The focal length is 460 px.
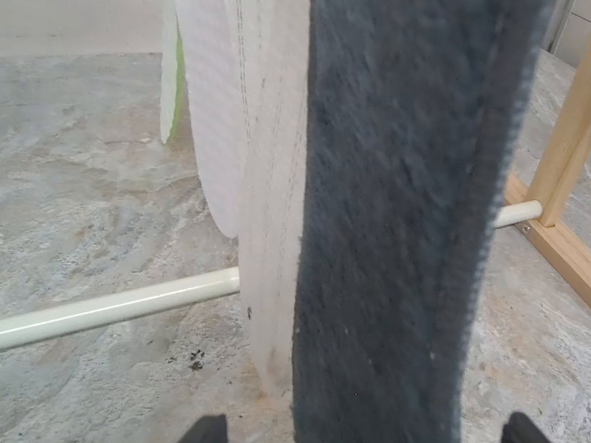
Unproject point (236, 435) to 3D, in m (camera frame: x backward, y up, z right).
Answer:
(-0.228, -0.091, -0.025)

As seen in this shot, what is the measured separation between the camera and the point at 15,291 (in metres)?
0.284

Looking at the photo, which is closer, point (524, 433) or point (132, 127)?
point (524, 433)

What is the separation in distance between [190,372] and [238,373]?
0.024 meters

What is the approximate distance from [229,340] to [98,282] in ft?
0.288

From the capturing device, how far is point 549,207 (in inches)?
12.88

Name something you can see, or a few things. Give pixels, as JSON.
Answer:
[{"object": "dark insole", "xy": [421, 96]}]

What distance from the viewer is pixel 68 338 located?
263mm

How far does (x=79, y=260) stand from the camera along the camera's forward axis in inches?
11.85

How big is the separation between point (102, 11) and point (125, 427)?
42.9 centimetres

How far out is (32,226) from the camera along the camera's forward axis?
0.321 metres

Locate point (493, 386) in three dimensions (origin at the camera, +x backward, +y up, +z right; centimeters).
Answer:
(-24.7, -8.5, 11.0)

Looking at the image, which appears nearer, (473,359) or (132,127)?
(473,359)

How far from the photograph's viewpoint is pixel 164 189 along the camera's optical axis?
35.1 centimetres

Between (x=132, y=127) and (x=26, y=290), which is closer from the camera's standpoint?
(x=26, y=290)

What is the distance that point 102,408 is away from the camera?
0.780ft

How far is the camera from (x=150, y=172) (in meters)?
0.363

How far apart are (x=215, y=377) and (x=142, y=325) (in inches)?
2.04
